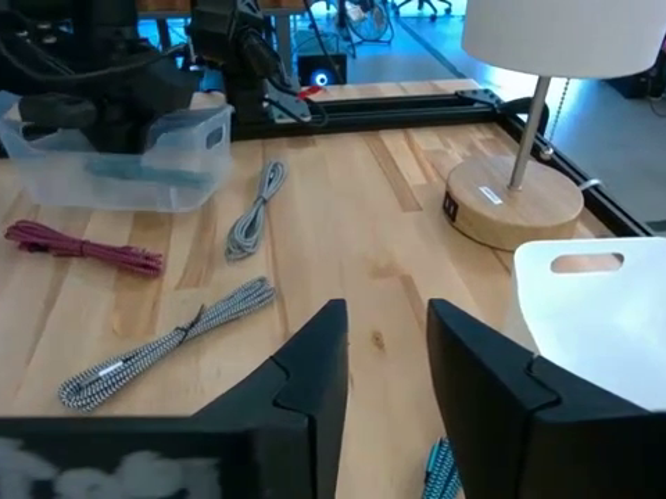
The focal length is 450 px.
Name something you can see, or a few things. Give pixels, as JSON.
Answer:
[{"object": "clear plastic bin", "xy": [120, 161]}]

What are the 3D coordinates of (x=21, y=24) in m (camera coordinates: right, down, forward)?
(-0.254, -0.184, 0.375)

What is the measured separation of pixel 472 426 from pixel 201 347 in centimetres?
30.3

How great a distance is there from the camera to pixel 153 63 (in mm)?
429

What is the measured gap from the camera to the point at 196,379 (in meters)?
0.328

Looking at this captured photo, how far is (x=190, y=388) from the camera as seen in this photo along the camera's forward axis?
1.058ft

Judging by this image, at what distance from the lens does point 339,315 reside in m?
0.095

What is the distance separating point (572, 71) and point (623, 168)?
2.383 meters

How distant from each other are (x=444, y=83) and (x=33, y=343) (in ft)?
2.229

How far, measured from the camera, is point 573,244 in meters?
0.321

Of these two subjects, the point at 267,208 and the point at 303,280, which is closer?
the point at 303,280

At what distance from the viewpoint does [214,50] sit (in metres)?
0.537

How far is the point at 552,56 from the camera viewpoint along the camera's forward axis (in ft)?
1.035

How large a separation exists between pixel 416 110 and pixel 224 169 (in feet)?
0.980

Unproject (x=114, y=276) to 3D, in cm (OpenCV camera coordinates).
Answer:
(-19.6, 2.4, 41.4)

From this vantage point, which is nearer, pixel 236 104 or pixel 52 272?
pixel 52 272

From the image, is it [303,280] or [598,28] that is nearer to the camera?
[598,28]

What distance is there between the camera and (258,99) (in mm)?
595
